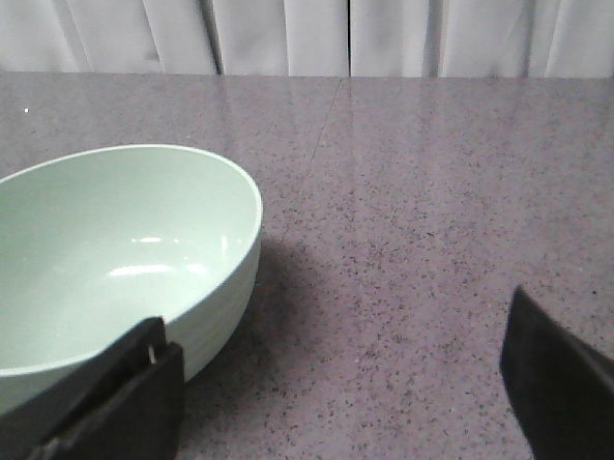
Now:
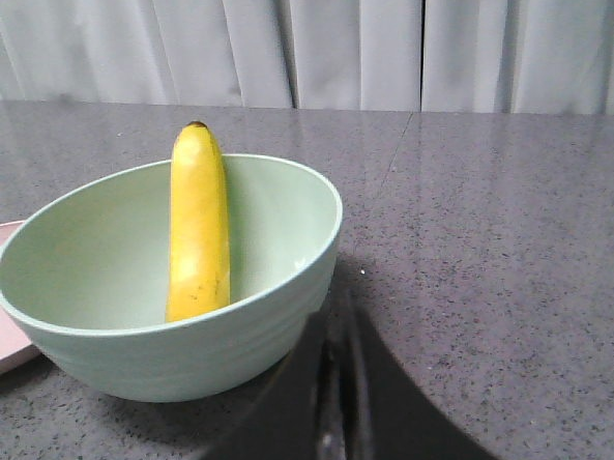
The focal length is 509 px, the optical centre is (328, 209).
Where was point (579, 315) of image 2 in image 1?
[497, 294]
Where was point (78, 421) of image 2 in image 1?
out of view
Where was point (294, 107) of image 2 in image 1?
[218, 73]
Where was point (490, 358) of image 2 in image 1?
[414, 346]
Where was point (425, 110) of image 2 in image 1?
[354, 75]
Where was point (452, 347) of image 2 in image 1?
[379, 336]
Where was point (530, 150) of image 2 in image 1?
[456, 118]
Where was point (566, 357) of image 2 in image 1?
[485, 339]
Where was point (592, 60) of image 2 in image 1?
[515, 23]
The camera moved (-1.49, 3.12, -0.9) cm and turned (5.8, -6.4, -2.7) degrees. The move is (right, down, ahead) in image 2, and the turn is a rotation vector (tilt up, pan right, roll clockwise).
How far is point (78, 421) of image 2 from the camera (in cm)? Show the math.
Match in image 1: out of view, so can't triangulate
Depth ≈ 30.1 cm
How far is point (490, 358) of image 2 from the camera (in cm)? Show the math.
Match in image 1: (414, 346)
Lens distortion: small
With the camera's turn undone = (414, 346) rotated by (-5.8, 6.4, 2.7) degrees = (470, 413)
Disparity in y = 413 - 358 = 55 px
Pixels from centre = 413 - 209 = 204 px
Depth = (focal length * move down - pixels from centre * move ahead) / disparity = (509 * 3.12 - 204 * (-0.9)) / 55 = (1588.08 - (-183.6)) / 55 = 1771.68 / 55 = 32.2 cm
